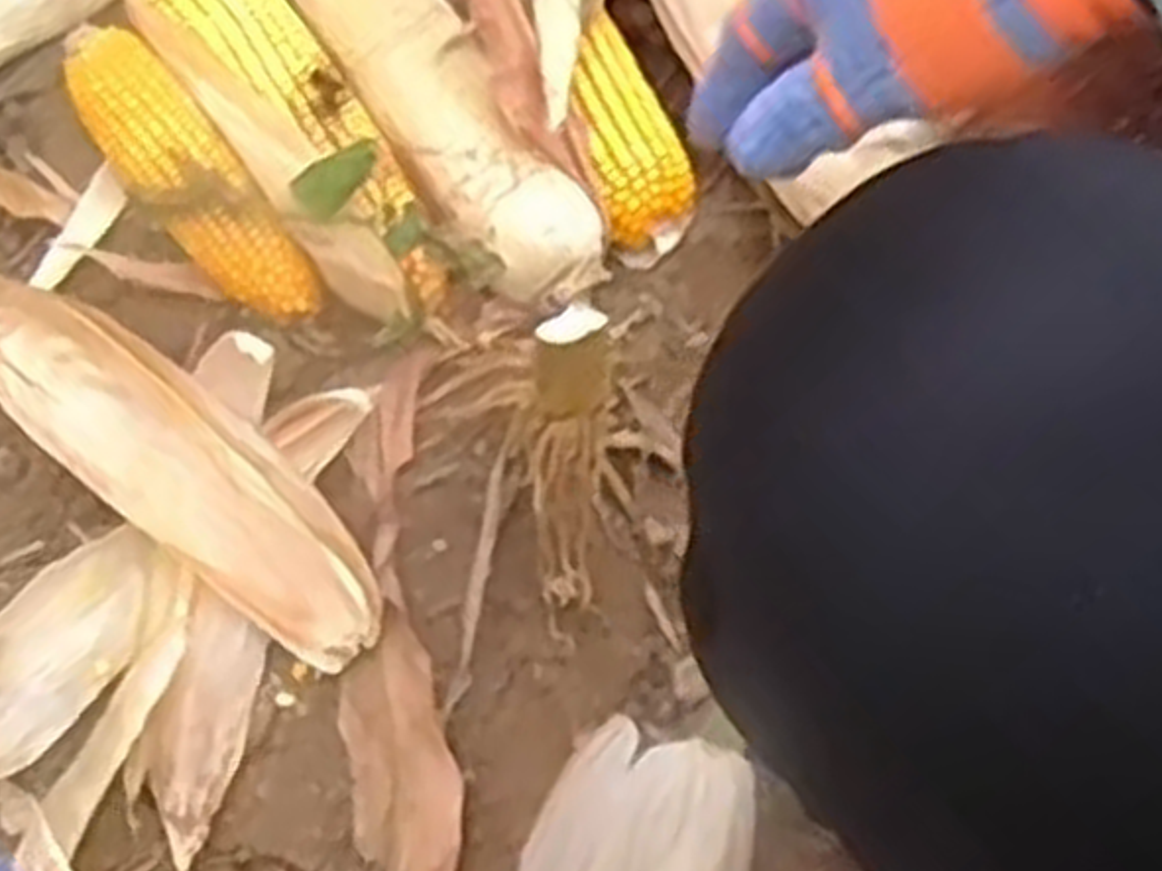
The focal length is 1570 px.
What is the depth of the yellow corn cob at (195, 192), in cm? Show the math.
Endpoints: (78, 33), (296, 322)
Physical span ≈ 16.6 cm
Span in pixels = √((296 - 78)² + (322 - 33)²) = 362 px
Depth = focal length · physical span / span in pixels = 1570 · 16.6 / 362 = 72.0 cm
